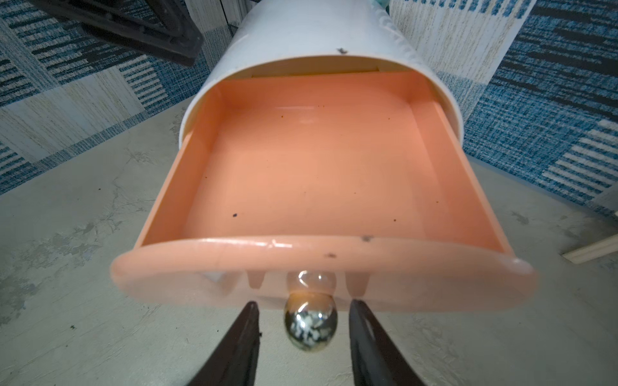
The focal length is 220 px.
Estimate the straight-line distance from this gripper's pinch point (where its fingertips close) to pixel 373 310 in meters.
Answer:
0.03

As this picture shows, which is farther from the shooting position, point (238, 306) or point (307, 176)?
point (307, 176)

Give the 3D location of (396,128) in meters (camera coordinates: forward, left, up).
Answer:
(0.165, -0.069, 0.044)

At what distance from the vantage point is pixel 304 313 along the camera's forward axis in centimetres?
7.9

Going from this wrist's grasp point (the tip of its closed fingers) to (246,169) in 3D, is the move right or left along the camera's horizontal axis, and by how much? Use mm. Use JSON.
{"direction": "left", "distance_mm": 43}

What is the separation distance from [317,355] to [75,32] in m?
0.71

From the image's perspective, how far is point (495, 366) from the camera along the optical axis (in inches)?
9.23

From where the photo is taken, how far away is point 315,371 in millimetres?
242

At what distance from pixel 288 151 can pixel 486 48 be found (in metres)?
0.39

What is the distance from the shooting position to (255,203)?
0.462 feet

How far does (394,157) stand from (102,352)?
1.283ft

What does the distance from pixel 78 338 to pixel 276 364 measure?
0.849 feet

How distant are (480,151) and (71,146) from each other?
91.5 cm

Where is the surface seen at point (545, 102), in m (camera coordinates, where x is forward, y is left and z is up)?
(0.327, -0.363, 0.125)

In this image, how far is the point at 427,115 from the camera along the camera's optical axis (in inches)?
6.01

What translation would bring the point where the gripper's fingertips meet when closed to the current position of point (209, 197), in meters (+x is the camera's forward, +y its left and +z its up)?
(0.048, 0.064, 0.047)

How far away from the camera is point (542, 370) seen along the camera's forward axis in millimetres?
230

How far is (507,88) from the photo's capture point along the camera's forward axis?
34.9 centimetres

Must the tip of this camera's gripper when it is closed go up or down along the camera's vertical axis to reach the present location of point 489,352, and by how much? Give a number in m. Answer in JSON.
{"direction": "down", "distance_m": 0.117}

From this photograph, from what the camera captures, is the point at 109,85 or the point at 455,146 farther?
the point at 109,85

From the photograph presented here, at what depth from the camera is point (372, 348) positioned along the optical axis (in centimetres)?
6.8

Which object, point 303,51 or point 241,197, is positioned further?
point 241,197

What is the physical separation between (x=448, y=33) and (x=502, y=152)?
222 mm

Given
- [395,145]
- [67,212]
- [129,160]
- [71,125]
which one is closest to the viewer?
[395,145]

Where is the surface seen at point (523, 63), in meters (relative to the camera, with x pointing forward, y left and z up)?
(0.320, -0.324, 0.176)

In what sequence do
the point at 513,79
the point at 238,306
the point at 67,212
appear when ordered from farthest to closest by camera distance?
the point at 67,212 → the point at 513,79 → the point at 238,306

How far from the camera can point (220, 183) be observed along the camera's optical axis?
148 millimetres
